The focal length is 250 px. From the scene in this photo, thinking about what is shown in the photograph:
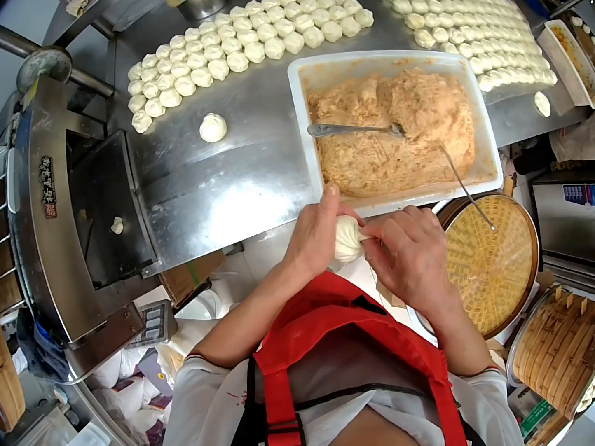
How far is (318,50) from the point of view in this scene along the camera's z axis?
46.9cm

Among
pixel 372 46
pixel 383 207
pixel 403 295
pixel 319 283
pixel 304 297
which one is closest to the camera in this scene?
pixel 403 295

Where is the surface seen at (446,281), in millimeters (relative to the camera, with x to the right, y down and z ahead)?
(159, 65, 234)

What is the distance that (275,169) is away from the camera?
0.480 m

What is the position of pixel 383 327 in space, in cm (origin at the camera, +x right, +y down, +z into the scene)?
(9.2, 11.6, 24.9)

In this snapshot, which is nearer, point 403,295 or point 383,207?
point 403,295

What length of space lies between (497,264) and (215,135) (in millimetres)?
885

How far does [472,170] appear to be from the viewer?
42.0cm

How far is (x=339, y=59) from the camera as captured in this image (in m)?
0.358

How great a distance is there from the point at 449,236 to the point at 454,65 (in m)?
0.468

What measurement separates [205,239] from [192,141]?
0.690 feet

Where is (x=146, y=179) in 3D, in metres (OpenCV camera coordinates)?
(-0.348, -0.097, 0.496)

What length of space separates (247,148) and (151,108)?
0.263 meters

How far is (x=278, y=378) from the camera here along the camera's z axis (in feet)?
0.714

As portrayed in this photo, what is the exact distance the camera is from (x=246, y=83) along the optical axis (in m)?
0.478

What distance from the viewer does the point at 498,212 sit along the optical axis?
612 mm

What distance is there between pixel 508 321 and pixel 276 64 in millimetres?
1094

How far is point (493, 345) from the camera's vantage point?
965 millimetres

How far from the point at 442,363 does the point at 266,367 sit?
0.206 meters

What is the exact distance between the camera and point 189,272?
70.5 centimetres

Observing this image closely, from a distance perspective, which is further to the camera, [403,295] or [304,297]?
[304,297]

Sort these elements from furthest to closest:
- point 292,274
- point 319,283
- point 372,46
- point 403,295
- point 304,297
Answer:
1. point 319,283
2. point 304,297
3. point 372,46
4. point 292,274
5. point 403,295
